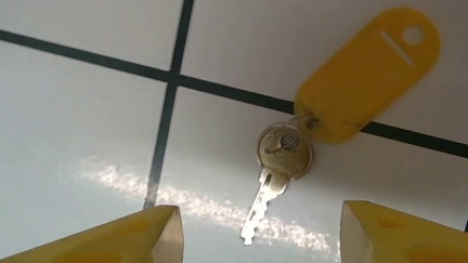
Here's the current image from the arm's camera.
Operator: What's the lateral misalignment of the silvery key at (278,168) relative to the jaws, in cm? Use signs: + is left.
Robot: -0.7
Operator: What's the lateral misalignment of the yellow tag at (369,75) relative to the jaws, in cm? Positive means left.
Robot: -3.3
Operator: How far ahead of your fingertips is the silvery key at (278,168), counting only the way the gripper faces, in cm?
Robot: 3.8
